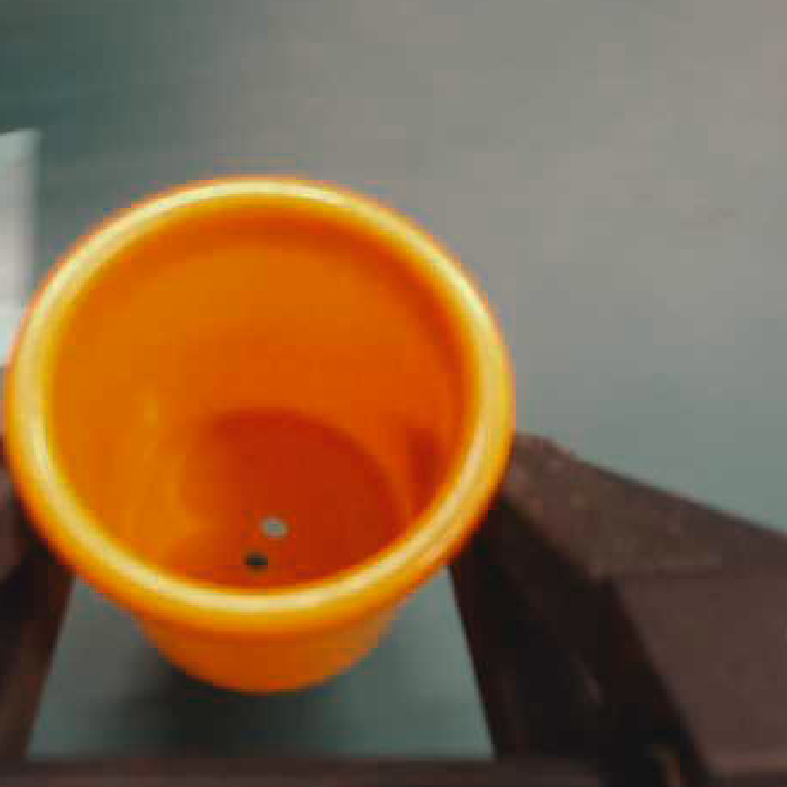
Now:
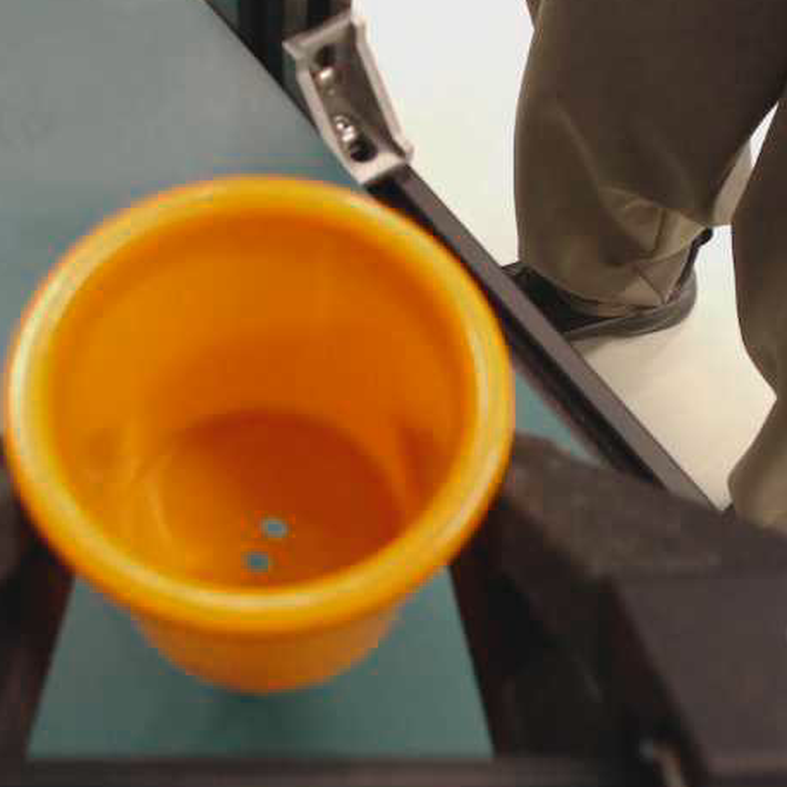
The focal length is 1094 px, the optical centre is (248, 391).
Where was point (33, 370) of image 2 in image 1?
moved
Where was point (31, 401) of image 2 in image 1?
moved
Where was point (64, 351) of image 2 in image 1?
moved
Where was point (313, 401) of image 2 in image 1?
moved
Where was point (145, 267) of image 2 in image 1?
moved
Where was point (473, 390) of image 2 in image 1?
moved
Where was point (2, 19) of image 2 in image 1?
out of view
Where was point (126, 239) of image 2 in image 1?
moved
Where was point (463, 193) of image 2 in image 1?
out of view
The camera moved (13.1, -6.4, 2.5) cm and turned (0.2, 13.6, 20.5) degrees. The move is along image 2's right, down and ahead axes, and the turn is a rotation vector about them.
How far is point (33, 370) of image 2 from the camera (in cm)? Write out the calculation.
Match in image 1: it moved, so can't triangulate
Depth by eye: about 12.4 cm
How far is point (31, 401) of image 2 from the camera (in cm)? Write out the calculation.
Match in image 1: it moved, so can't triangulate
Depth by eye: about 12.2 cm
